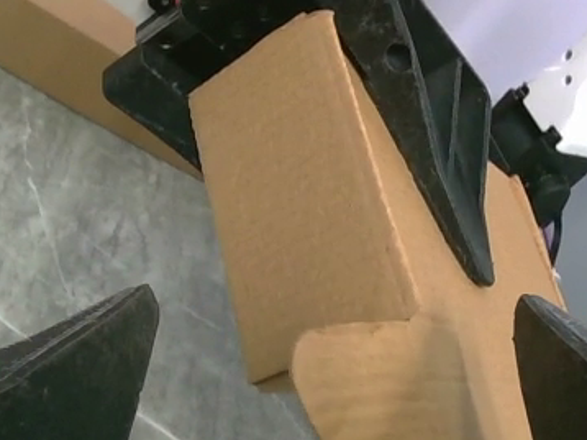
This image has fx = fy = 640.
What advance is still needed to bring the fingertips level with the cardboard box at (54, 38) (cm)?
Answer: 29 cm
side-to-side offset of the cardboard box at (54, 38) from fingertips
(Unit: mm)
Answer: left by 204 mm
